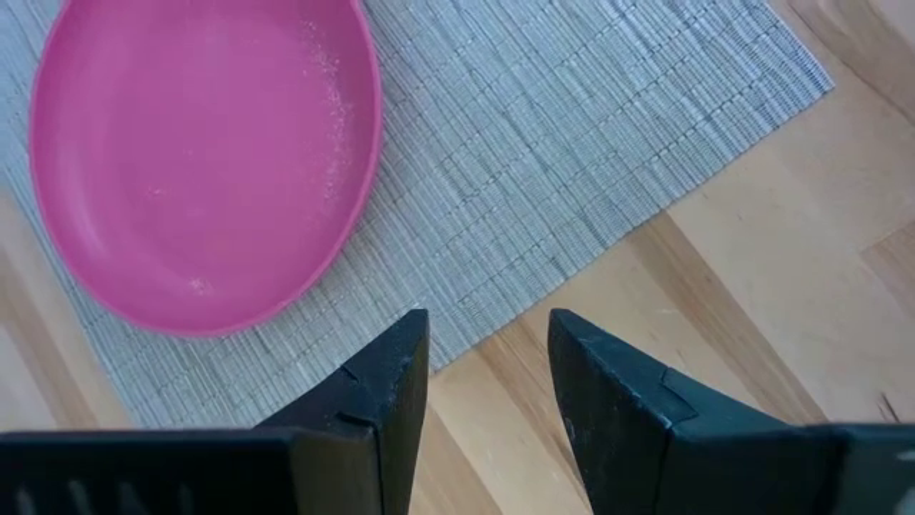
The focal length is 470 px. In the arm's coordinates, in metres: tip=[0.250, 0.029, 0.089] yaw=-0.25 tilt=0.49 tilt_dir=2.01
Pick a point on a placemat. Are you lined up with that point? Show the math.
Placemat: at (574, 106)
Spot straight below the gripper: (550, 303)
Error right in the image ≈ 0.010 m
Error up in the image ≈ 0.083 m
Image right, in the arm's axes = (cos(yaw), sin(yaw)) = (cos(-0.25), sin(-0.25)) = (0.969, -0.247)
Image up, in the arm's axes = (-sin(yaw), cos(yaw)) = (0.247, 0.969)
Move = error right · image right + error up · image up = 0.010 · (0.969, -0.247) + 0.083 · (0.247, 0.969) = (0.030, 0.078) m
Target = tip + move = (0.250, 0.029) + (0.030, 0.078) = (0.280, 0.107) m
Distance to move = √(0.030² + 0.078²) = 0.084 m
Lined up (within 0.02 m)? 0.084 ≥ 0.02, so no
